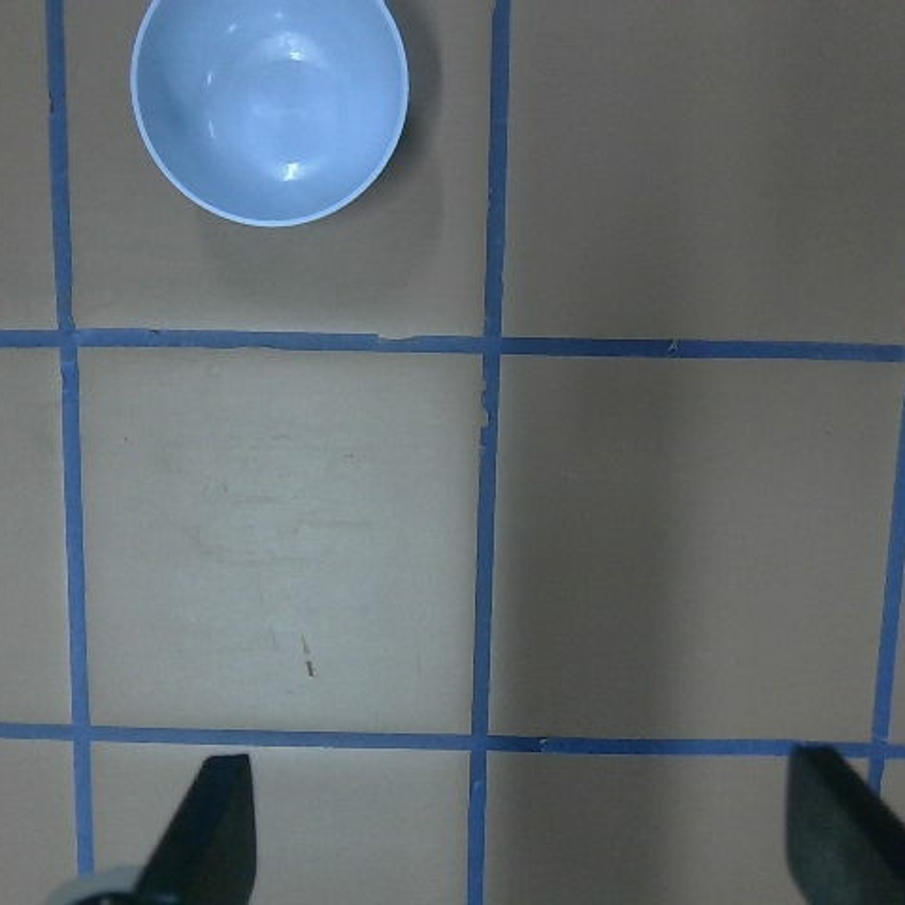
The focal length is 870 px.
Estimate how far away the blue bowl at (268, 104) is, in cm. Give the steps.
Real size ≈ 13.3 cm
Edge pixels: (134, 114), (406, 114)
Size in pixels = 406 - 134 = 272 px
Depth = focal length × real size / size in pixels = 870 × 13.3 / 272 = 42.5 cm
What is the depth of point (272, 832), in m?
0.541
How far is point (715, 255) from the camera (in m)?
0.489
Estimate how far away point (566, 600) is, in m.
0.518
